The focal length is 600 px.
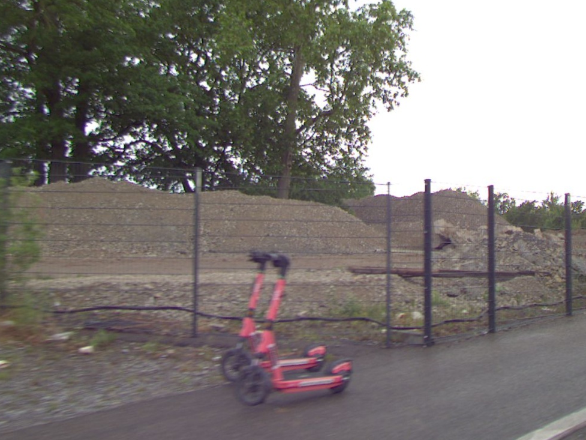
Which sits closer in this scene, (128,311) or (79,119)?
(128,311)

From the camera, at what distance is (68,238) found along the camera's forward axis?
840 inches

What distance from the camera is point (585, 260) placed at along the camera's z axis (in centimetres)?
1447

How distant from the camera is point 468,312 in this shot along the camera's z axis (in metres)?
9.90

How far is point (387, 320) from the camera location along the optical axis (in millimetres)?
9130

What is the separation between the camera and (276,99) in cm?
3395

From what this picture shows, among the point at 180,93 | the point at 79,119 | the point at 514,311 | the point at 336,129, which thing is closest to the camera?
the point at 514,311

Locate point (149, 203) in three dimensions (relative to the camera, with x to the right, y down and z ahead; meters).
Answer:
(-5.71, -0.63, 24.39)

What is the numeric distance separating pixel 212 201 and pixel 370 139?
16.8 metres

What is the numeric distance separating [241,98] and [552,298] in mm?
27716

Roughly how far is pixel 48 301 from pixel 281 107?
30151mm

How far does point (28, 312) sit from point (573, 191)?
870cm

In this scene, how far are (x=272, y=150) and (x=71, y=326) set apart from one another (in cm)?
3346

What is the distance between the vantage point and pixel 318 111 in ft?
114

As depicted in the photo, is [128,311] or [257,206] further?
[257,206]

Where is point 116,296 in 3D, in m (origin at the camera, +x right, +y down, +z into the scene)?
(-2.64, 1.12, 9.23)

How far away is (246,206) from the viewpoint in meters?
26.8

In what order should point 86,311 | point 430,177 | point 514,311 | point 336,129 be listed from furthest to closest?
1. point 336,129
2. point 514,311
3. point 86,311
4. point 430,177

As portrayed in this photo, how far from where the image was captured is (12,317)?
7393 millimetres

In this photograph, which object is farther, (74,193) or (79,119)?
(79,119)

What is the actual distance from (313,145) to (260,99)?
4278 mm

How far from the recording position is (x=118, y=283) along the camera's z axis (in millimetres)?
9528

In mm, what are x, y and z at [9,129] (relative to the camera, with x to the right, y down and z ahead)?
(-12734, -3913, 28092)
